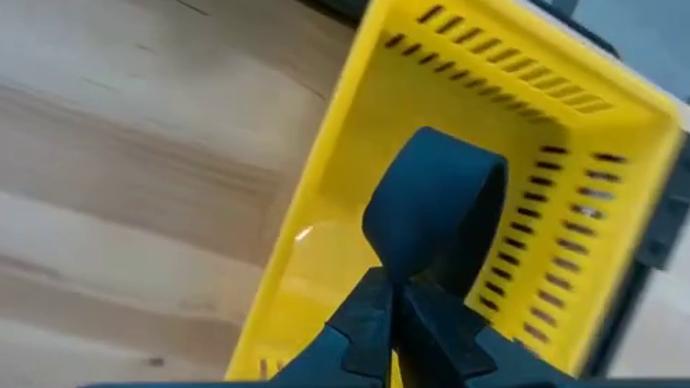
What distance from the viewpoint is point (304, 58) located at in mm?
168

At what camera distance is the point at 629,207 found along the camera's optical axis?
153 mm

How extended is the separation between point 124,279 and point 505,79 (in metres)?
0.156

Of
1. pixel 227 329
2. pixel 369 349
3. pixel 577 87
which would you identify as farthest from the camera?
pixel 227 329

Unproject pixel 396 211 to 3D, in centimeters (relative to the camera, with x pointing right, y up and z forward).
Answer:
(1.2, -0.4, 10.6)

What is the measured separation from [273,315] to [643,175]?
145 millimetres

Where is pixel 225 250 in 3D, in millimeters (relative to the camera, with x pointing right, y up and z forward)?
(-45, -21, 171)

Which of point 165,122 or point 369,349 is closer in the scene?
point 369,349

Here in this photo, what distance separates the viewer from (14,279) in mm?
153

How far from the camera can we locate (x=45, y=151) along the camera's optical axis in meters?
0.150

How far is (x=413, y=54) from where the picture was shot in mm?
170

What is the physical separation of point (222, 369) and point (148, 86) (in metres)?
0.110

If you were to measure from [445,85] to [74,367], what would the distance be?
176 millimetres

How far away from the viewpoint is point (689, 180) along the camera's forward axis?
196mm

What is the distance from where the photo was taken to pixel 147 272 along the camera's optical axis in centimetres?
16.4

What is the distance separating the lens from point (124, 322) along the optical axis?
16.5 cm

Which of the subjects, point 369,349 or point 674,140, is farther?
point 674,140

